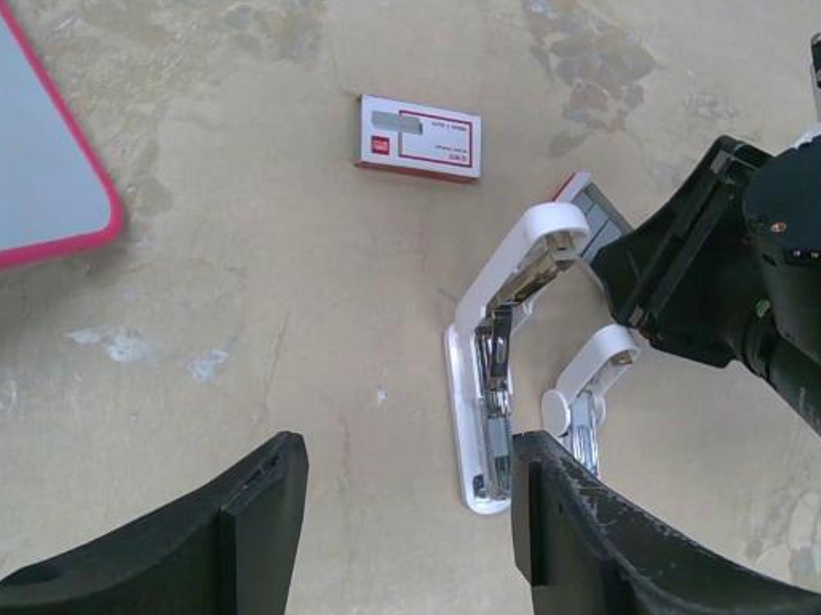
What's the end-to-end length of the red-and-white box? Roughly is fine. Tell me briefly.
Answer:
Judging from the image, the red-and-white box is about 0.07 metres long.
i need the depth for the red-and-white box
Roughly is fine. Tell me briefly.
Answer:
Measured from the camera, the red-and-white box is 0.37 metres away.
